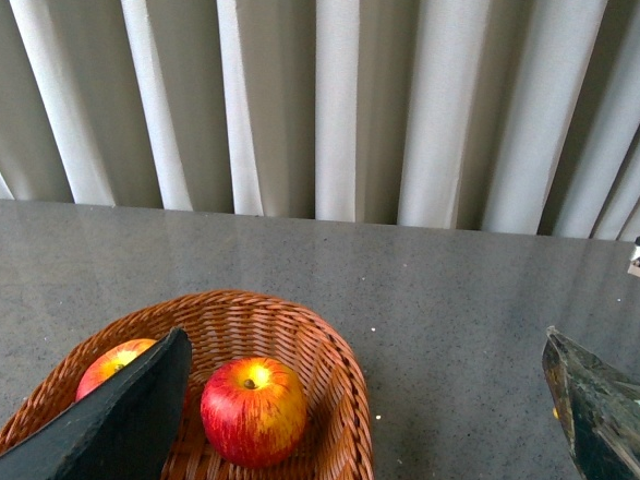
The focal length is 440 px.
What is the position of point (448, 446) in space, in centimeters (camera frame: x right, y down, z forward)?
(10.5, 16.8, 34.7)

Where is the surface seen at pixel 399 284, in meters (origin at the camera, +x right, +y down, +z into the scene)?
(0.100, 0.056, 0.547)

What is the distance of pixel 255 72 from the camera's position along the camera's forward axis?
0.56 m

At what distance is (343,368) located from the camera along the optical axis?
1.061 feet

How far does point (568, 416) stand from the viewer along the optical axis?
87 mm

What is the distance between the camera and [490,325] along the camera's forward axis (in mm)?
479

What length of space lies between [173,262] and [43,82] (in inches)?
12.50

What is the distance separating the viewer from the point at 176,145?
2.113 feet

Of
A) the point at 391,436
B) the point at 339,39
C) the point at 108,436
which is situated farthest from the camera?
the point at 339,39

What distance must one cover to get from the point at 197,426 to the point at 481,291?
36.3 centimetres

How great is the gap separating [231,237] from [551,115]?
0.47 metres

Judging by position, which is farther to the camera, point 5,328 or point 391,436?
point 5,328

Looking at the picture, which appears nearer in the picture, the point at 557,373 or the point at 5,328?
the point at 557,373

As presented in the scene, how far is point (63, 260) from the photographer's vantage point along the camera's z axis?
599 mm

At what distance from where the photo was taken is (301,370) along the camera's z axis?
376 millimetres

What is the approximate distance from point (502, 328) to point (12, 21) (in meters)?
0.76

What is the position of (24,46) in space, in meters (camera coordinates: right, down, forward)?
(-0.425, -0.278, 0.632)

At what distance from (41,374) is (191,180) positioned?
361 millimetres

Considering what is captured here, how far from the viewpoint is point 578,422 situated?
84 millimetres

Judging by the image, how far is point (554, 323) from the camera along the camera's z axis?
19.04 inches

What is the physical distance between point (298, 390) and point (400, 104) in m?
0.46

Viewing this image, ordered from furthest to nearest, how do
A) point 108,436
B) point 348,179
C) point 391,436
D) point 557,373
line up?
point 348,179 → point 391,436 → point 557,373 → point 108,436
